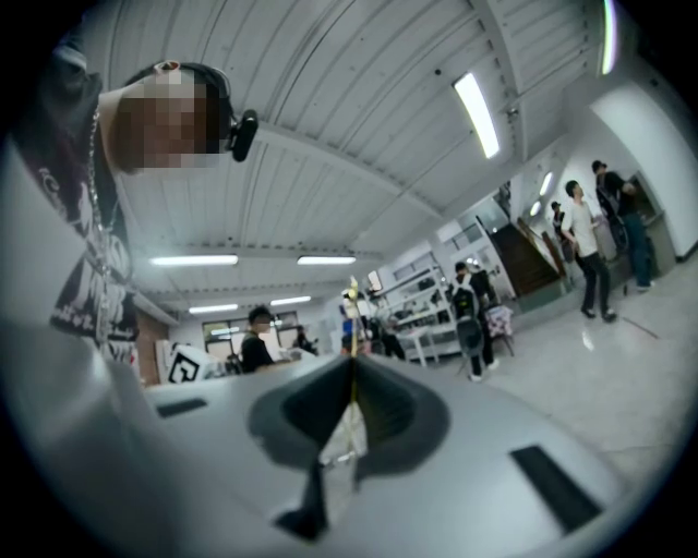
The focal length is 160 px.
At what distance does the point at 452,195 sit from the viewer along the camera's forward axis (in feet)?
9.090

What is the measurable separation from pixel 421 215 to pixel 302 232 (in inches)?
95.98

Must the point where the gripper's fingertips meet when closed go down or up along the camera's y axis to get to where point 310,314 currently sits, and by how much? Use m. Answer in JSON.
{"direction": "down", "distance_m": 1.300}

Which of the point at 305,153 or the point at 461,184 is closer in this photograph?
the point at 305,153

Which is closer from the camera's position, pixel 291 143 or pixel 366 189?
pixel 291 143

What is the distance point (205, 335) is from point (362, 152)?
6480mm

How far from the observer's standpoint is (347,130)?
1282 millimetres

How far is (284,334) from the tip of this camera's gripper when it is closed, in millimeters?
5906

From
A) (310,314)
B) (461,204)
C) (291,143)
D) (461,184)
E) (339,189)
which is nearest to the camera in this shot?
(291,143)

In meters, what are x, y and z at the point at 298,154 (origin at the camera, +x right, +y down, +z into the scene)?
(-0.559, -1.212, 1.385)

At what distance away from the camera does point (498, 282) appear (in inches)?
160.18

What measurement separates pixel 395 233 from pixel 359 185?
73.66 inches

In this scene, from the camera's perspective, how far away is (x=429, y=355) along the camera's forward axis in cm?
305.1

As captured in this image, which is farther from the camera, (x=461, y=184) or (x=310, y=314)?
(x=310, y=314)

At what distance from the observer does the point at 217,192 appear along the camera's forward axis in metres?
1.385

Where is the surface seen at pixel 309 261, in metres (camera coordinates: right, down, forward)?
(-0.781, -0.234, 2.803)

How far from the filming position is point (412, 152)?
1.688 meters

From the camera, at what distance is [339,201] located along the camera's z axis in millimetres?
2213

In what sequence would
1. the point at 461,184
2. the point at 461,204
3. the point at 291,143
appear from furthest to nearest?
the point at 461,204
the point at 461,184
the point at 291,143

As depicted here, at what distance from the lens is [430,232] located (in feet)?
11.384

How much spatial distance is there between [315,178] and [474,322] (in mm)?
2522

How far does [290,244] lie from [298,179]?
1381mm

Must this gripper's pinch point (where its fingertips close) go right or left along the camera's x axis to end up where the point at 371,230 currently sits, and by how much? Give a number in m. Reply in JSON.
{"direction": "right", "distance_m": 0.362}

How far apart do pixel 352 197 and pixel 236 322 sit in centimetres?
553.0

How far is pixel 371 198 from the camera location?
2368 millimetres

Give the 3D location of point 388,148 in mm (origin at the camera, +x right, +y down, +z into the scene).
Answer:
(403, -1447, 1591)

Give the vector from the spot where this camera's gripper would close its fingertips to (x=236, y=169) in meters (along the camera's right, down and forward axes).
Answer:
(-1.171, -1.105, 1.157)
